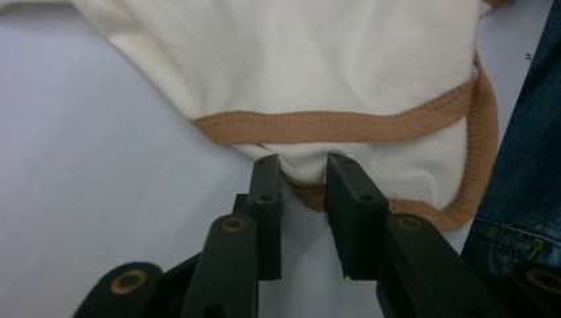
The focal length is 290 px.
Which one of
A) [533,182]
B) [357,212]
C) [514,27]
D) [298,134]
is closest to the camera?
[357,212]

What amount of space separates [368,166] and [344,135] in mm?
14

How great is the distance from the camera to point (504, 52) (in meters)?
0.126

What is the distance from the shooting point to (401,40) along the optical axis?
0.104m

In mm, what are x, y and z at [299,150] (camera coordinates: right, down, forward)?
(7, -3, 98)

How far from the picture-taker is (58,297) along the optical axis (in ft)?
0.335

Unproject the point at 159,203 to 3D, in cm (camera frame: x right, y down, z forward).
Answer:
(-4.6, 1.7, 10.9)

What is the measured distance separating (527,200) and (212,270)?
18.6 centimetres

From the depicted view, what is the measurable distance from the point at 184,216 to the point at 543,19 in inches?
7.08

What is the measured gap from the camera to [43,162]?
112 millimetres

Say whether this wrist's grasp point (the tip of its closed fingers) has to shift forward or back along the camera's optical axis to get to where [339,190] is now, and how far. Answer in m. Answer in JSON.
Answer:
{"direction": "back", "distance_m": 0.031}

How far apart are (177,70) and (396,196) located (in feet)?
0.288

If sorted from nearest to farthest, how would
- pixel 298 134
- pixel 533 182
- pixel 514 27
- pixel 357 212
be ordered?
pixel 357 212 → pixel 298 134 → pixel 514 27 → pixel 533 182

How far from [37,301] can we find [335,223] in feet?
0.358

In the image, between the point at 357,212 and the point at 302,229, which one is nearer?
the point at 357,212

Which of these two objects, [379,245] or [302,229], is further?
[302,229]

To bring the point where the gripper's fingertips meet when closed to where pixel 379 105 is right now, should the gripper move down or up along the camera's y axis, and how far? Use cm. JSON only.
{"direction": "up", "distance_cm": 2.6}

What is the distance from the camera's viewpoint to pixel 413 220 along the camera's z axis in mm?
66

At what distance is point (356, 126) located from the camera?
0.322ft

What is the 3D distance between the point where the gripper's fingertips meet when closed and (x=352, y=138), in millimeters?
25

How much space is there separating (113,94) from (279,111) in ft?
0.233

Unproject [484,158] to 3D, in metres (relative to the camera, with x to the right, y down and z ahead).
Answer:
(0.072, 0.000, 0.099)

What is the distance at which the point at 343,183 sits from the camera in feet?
0.258

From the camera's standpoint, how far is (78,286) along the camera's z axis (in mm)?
103

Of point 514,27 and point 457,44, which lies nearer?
point 457,44

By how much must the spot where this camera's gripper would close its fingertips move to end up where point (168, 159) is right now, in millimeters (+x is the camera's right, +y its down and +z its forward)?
(-54, -6, 0)

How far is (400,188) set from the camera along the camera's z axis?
98 mm
